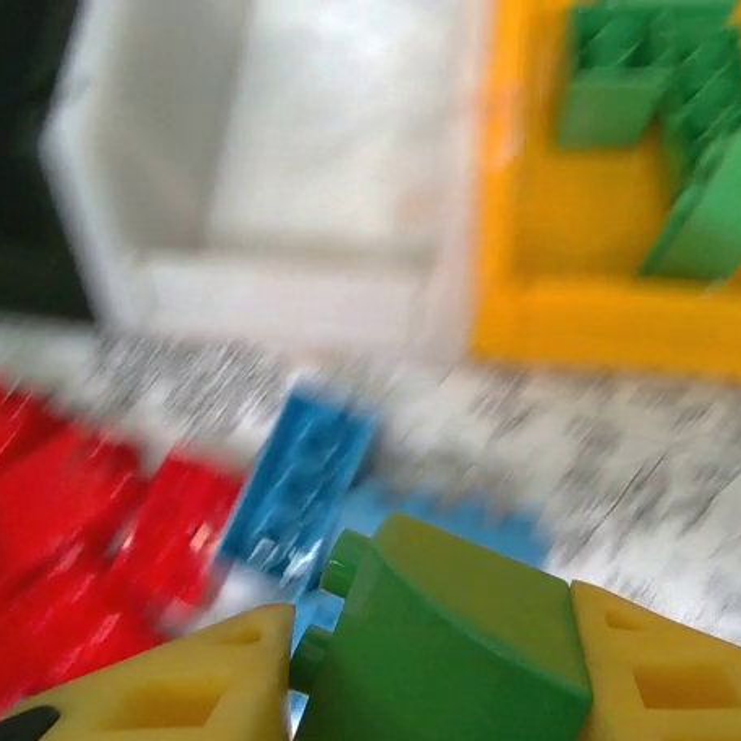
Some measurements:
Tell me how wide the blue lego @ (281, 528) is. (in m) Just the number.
0.030

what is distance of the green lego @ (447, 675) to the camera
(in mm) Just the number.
71

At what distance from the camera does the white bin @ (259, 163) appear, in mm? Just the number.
258

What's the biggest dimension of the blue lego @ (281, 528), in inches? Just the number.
2.3

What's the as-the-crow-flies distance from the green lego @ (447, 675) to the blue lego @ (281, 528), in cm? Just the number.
13.8

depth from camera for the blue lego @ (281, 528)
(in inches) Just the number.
7.9

